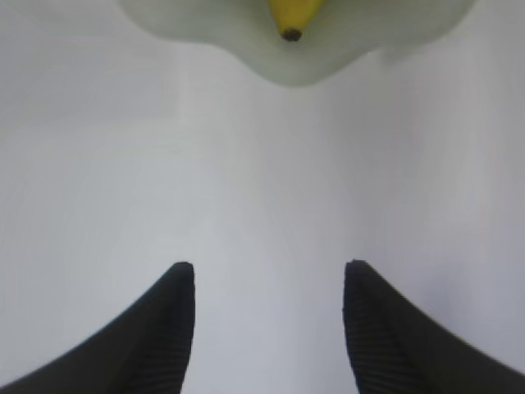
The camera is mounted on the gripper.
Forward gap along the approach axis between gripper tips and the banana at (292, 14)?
Around 4.8 inches.
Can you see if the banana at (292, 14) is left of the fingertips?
No.
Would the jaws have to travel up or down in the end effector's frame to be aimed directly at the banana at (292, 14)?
Up.
